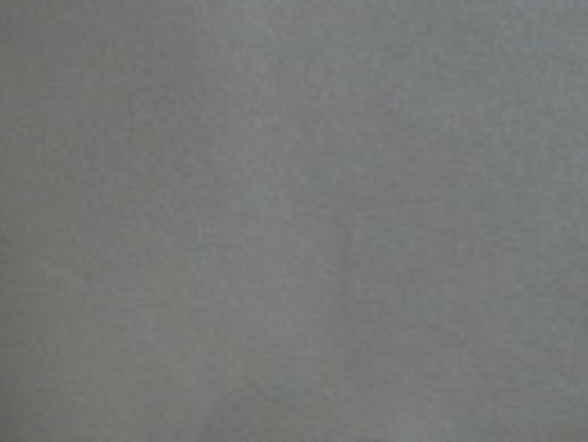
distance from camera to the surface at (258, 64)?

6.1 in

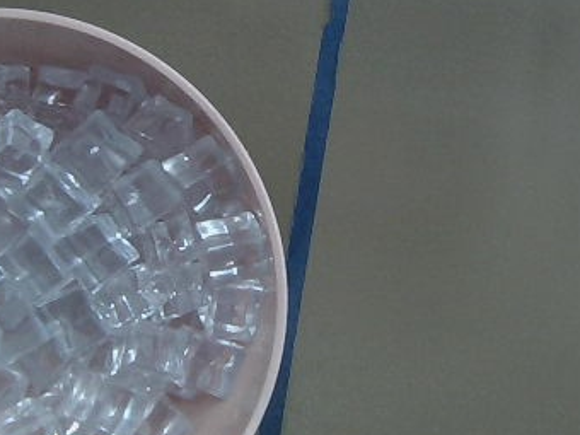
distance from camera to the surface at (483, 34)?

14.1 in

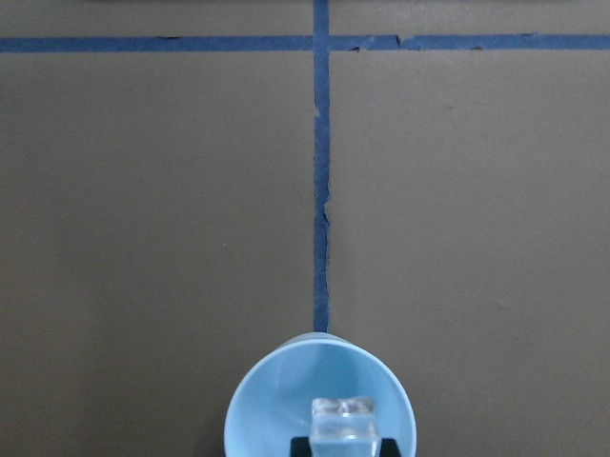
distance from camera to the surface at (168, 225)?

10.5 in

